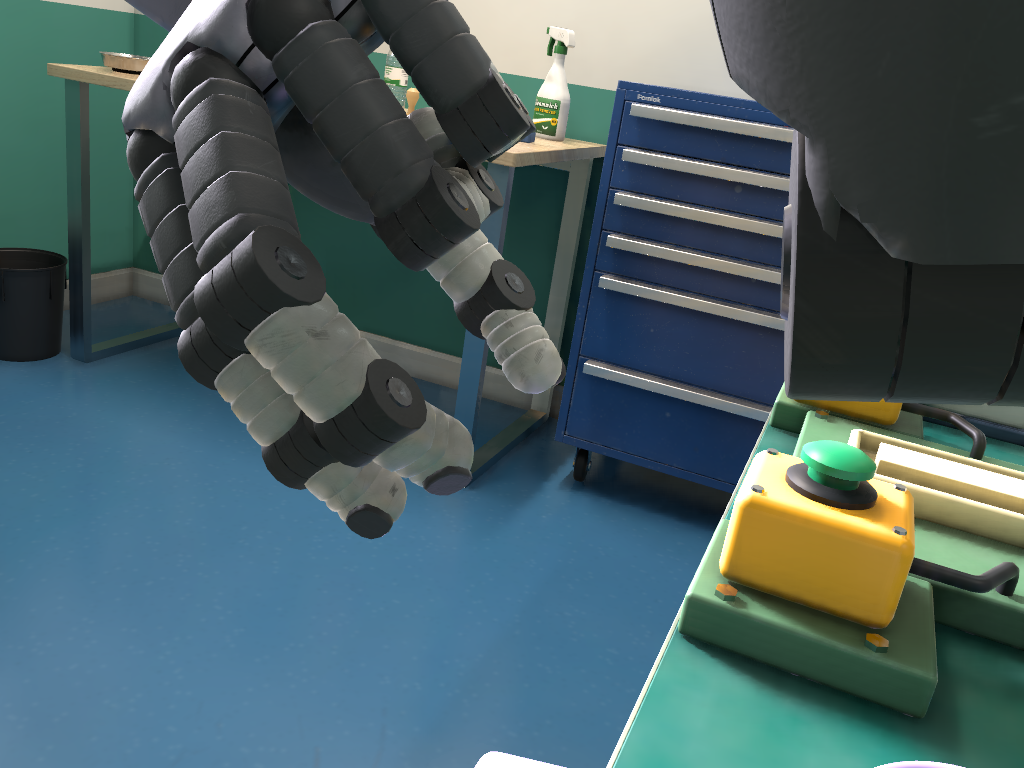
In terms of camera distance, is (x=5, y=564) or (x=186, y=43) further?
(x=5, y=564)

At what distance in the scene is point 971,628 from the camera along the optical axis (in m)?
0.433

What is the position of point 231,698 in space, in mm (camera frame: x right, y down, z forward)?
(-431, 483, 1386)

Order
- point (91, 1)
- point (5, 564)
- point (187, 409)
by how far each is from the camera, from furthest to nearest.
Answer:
point (91, 1)
point (187, 409)
point (5, 564)

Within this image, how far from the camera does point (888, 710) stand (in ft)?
1.215

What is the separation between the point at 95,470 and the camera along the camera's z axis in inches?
78.29

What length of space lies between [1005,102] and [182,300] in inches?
6.12

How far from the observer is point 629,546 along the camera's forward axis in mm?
2019

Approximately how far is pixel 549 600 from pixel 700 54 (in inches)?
55.78

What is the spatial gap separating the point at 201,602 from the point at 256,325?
1584 mm

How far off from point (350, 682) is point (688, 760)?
4.035 ft

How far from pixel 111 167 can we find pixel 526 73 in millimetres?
1473

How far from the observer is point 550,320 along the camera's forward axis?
2.556 meters

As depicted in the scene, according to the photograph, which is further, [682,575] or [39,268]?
[39,268]

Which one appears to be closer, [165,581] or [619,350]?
[165,581]

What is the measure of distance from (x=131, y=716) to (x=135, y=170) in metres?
1.342

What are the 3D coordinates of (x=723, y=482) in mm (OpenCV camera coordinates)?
(484, 226, 2064)

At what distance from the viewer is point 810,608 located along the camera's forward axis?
394mm

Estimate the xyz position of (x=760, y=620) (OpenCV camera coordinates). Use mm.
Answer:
(105, 100, 382)

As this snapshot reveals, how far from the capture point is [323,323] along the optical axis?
154 millimetres

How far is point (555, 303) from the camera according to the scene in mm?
2536

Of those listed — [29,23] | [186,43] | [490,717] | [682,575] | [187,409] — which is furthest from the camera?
[29,23]

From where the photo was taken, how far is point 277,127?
218 mm
